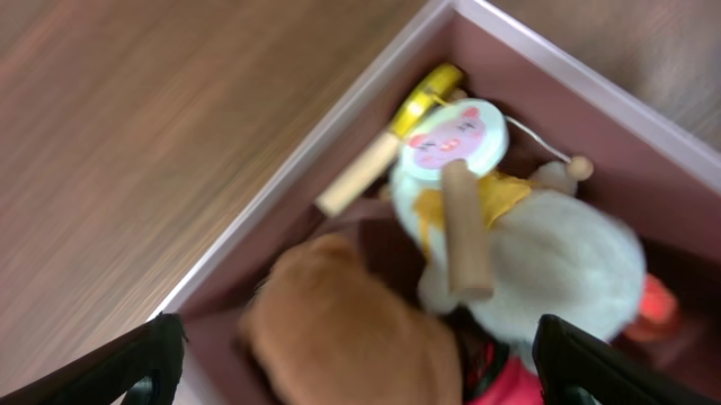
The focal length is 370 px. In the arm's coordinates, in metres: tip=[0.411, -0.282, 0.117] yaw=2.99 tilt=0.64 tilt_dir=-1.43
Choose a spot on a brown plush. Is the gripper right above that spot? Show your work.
Brown plush: at (349, 348)
Going straight down, the gripper lands at: (386, 306)
Offset right in the picture ≈ -0.014 m
Offset up in the picture ≈ -0.015 m
Picture right, in the arm's axes = (cos(yaw), sin(yaw)) = (cos(2.99), sin(2.99)) = (-0.989, 0.151)
Picture up, in the arm's axes = (-sin(yaw), cos(yaw)) = (-0.151, -0.989)
Move = offset right × picture right + offset up × picture up = -0.014 × (-0.989, 0.151) + (-0.015) × (-0.151, -0.989) = (0.016, 0.013) m
Goal = tip + move = (0.411, -0.282) + (0.016, 0.013) = (0.427, -0.269) m
Length of the move = √(0.016² + 0.013²) = 0.021 m
Lined up (within 0.02 m)? 0.021 ≥ 0.02, so no
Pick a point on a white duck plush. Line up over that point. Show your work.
White duck plush: at (564, 251)
Going straight down, the gripper lands at: (386, 306)
Offset right in the picture ≈ 0.068 m
Offset up in the picture ≈ 0.023 m
Picture right, in the arm's axes = (cos(yaw), sin(yaw)) = (cos(2.99), sin(2.99)) = (-0.989, 0.151)
Picture up, in the arm's axes = (-sin(yaw), cos(yaw)) = (-0.151, -0.989)
Move = offset right × picture right + offset up × picture up = 0.068 × (-0.989, 0.151) + 0.023 × (-0.151, -0.989) = (-0.071, -0.012) m
Goal = tip + move = (0.411, -0.282) + (-0.071, -0.012) = (0.340, -0.294) m
Length of the move = √((-0.071)² + (-0.012)²) = 0.072 m
Already lined up (within 0.02 m)? 0.072 ≥ 0.02, so no
